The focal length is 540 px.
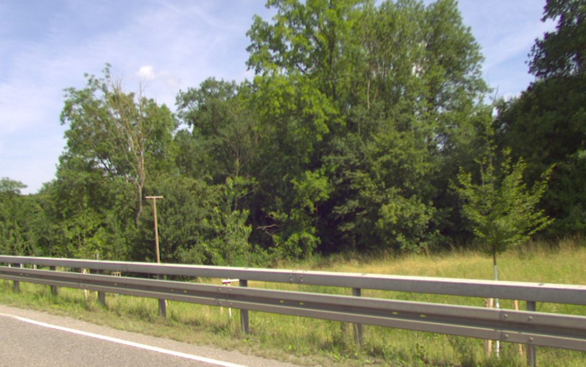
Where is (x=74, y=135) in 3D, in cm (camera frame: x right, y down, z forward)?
(-2001, -428, 4902)

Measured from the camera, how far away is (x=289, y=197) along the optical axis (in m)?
40.0

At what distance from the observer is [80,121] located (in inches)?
1888

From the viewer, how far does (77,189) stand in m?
45.7

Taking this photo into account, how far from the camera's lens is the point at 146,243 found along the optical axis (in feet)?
129

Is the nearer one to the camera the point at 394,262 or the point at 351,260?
the point at 394,262

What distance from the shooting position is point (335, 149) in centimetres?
4091

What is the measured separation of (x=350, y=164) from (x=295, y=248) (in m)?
6.91

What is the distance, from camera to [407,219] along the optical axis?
31300 millimetres

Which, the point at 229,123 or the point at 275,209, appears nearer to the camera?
the point at 275,209

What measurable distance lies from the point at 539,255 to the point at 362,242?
1165 cm

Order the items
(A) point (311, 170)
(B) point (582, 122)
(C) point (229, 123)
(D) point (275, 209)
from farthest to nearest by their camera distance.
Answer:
1. (C) point (229, 123)
2. (A) point (311, 170)
3. (D) point (275, 209)
4. (B) point (582, 122)

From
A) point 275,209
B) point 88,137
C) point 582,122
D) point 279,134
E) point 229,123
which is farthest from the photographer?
point 229,123

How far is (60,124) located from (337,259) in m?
28.6

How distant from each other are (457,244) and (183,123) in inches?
1420

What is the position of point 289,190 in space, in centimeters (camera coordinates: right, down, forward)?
(-29, 56, 4079)

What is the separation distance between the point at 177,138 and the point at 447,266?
4456 cm

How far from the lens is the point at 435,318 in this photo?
17.5 metres

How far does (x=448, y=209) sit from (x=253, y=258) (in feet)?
46.3

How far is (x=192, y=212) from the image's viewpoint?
39304 mm

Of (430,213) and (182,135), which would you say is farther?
(182,135)

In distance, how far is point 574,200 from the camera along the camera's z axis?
91.1 ft

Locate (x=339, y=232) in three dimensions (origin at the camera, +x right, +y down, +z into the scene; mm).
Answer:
(3383, 3499, 40076)
